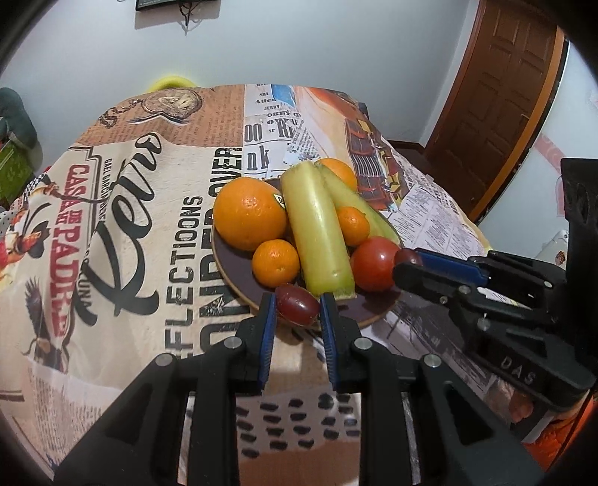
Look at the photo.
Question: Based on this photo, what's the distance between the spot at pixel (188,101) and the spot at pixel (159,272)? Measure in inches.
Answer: Going straight from the spot at pixel (188,101) to the spot at pixel (159,272) covers 14.9 inches.

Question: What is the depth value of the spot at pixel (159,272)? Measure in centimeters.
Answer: The range from the camera to the spot at pixel (159,272) is 17.4 centimeters.

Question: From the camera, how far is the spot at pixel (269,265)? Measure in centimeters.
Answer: The z-distance from the camera to the spot at pixel (269,265) is 16.4 centimeters.

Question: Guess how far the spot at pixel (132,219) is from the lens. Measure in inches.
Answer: The spot at pixel (132,219) appears at a camera distance of 7.9 inches.

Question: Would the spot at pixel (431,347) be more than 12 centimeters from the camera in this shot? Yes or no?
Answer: Yes.

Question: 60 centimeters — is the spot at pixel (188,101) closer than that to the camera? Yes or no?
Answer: Yes.

